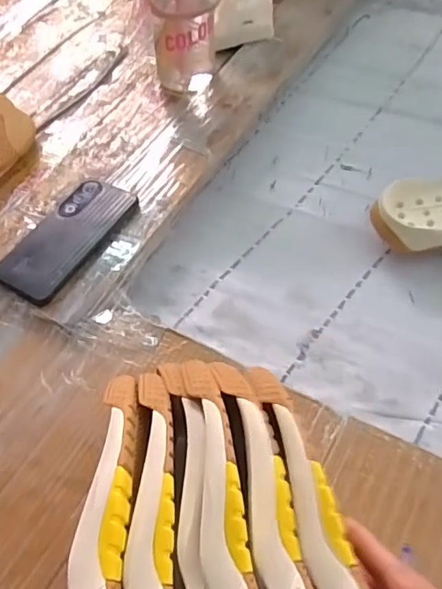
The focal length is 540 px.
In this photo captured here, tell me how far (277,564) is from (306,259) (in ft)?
1.22

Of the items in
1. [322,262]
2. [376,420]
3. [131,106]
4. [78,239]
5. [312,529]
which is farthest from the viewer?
[131,106]

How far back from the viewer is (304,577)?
33.0cm

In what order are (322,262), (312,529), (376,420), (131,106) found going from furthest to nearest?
(131,106) → (322,262) → (376,420) → (312,529)

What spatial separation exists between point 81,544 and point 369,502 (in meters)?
0.23

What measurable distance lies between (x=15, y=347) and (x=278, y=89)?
52.4 cm

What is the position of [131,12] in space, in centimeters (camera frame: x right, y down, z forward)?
(-14.6, -45.9, 88.3)

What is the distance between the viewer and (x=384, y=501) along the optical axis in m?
0.44

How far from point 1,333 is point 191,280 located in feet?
0.69

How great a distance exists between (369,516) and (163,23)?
1.967ft

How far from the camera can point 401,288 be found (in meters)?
0.61

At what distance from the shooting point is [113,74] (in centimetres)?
78.2

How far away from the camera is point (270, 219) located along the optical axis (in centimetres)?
67.5

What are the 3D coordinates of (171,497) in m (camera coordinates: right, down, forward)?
(-0.032, 0.128, 0.340)

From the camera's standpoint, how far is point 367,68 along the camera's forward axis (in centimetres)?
86.1

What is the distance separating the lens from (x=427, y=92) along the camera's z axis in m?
0.82

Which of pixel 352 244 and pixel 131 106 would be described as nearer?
pixel 352 244

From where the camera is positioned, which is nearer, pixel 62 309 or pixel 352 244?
pixel 62 309

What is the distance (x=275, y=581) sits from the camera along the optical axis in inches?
12.89

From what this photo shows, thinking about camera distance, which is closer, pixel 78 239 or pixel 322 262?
pixel 78 239

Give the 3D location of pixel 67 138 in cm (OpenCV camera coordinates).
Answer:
(-20.1, -20.4, 70.2)

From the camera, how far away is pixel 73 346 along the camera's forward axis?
0.52 m

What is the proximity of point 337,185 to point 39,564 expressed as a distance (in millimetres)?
544
